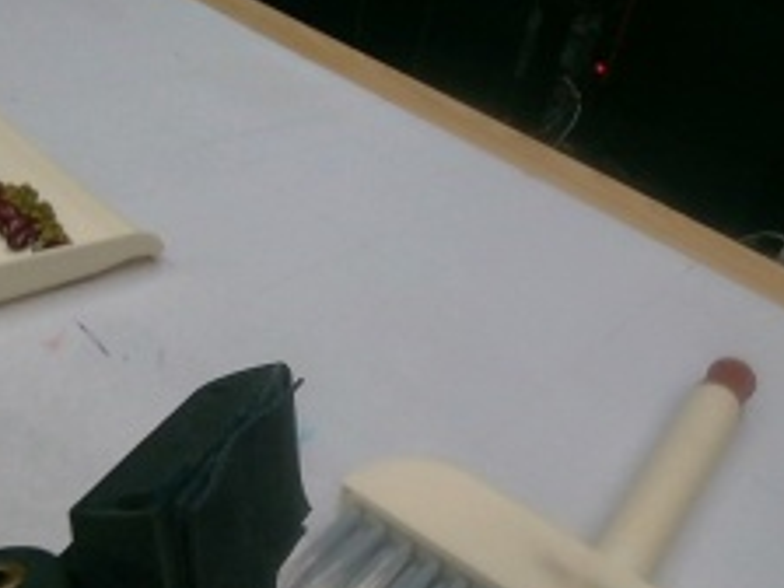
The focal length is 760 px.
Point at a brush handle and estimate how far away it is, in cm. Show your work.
Location: (677, 467)
Opposite edges: (653, 448), (704, 478)
Apparent span = sqrt((704 - 653)^2 + (478 - 448)^2) = 59 px
Actual span ≈ 2.1 cm
Distance from the camera = focal length * actual span / apparent span = 760 * 2.1 / 59 = 27.1 cm
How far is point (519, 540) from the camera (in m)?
0.22
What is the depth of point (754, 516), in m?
0.29
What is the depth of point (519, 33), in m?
1.60
